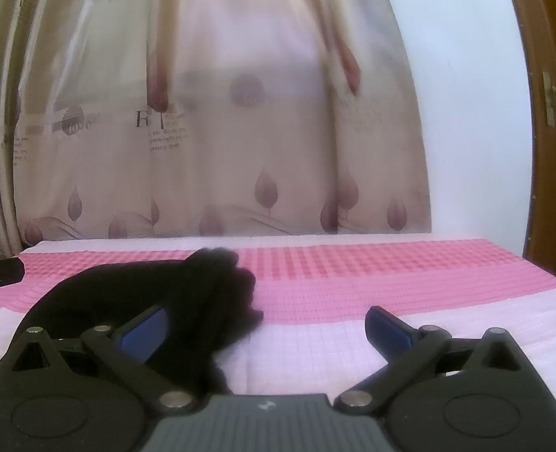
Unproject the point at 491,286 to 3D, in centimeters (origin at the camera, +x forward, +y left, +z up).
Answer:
(44.2, -38.0, -10.3)

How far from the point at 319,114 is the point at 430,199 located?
1.153 feet

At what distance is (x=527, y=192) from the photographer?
0.709 metres

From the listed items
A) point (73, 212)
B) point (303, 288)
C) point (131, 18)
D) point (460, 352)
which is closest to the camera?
point (460, 352)

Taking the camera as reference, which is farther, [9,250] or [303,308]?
[9,250]

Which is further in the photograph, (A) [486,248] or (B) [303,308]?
(A) [486,248]

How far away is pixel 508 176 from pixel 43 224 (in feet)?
4.424

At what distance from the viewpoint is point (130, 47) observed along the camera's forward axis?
1.967ft

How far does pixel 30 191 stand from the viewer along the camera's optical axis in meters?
0.642

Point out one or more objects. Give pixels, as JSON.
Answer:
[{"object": "black garment", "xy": [155, 286]}]

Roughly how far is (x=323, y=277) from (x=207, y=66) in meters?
0.519

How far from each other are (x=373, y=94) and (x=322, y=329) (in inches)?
21.00

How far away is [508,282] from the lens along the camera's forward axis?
1.465 feet

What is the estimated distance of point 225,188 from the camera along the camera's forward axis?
70.6 cm

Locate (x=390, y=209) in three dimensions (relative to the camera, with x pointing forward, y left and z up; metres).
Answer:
(0.715, -0.273, 0.042)

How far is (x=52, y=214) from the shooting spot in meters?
0.702

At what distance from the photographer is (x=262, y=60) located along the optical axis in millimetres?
623

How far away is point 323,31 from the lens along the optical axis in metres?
0.587
